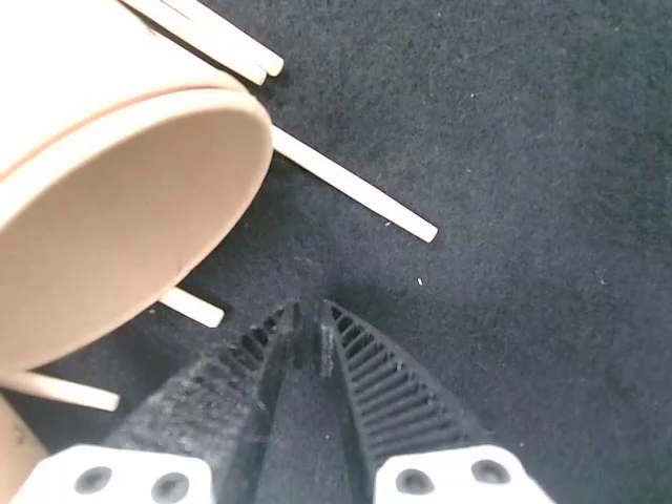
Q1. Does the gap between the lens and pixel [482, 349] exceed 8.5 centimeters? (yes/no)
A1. Yes.

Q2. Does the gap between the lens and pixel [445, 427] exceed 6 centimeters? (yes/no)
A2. Yes.

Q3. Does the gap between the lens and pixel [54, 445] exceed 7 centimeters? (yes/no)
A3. Yes.

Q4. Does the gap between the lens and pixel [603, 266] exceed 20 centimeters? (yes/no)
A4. No.

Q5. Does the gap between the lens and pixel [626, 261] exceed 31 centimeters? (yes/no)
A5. No.

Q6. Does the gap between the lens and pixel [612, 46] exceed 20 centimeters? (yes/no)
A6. No.

